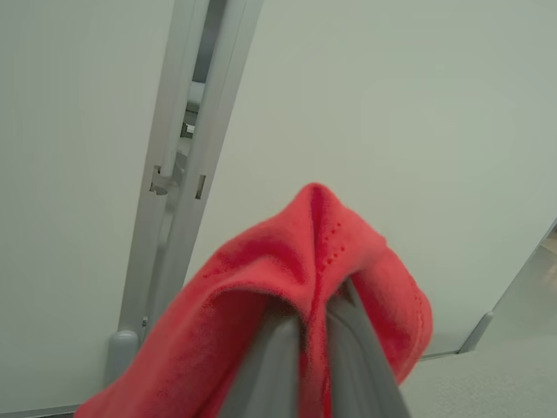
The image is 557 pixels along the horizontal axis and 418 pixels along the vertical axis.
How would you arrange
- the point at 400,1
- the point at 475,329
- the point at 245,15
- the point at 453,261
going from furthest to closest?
1. the point at 475,329
2. the point at 453,261
3. the point at 400,1
4. the point at 245,15

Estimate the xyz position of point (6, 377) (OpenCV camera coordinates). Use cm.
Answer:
(-38.8, 24.0, 48.4)

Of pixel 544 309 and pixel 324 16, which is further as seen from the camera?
pixel 544 309

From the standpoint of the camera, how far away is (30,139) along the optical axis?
1.234 feet

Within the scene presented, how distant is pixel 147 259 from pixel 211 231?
0.312 feet

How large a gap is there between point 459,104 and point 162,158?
482 mm

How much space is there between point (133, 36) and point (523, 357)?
0.77 m

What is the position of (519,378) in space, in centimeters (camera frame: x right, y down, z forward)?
(38.2, 27.0, 49.6)

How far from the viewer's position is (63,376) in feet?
1.71

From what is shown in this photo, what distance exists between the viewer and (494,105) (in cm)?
59.3

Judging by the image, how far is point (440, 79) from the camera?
525 millimetres

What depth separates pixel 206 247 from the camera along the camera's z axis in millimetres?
518

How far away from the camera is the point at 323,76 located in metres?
0.46

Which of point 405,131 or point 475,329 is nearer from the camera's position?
point 405,131

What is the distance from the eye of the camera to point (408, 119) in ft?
1.77

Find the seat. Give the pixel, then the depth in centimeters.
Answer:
(551,407), 44.6 centimeters

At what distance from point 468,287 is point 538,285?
1883 millimetres

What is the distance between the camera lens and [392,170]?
58.0cm
